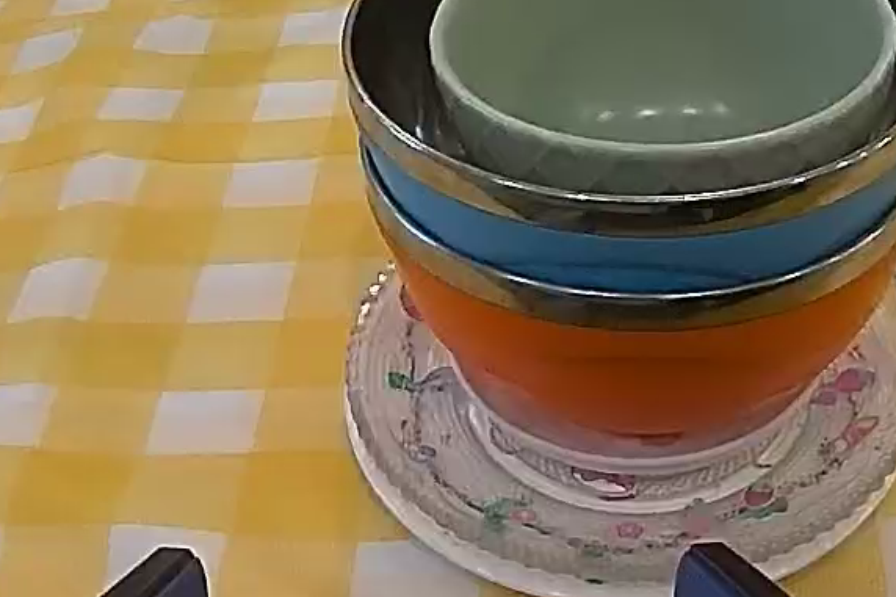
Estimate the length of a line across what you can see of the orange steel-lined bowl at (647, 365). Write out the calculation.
True size ≈ 9.5 cm
Opposite edges: (415, 308), (874, 311)
Size in the image = √((874 − 415)² + (311 − 308)²) = 459 px
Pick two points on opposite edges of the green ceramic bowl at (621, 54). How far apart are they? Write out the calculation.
True size ≈ 9.1 cm
Opposite edges: (431, 54), (893, 54)
Size in the image = 893 − 431 = 462 px
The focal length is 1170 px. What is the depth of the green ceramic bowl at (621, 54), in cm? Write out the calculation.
Distance = focal length × true size ÷ size in the image = 1170 × 9.1 ÷ 462 = 23.0 cm
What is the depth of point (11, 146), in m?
0.42
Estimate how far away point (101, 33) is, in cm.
48.0
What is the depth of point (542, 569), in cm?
24.9
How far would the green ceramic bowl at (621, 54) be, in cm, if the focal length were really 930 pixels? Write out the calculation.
Distance = focal length × true size ÷ size in the image = 930 × 9.1 ÷ 462 = 18.3 cm
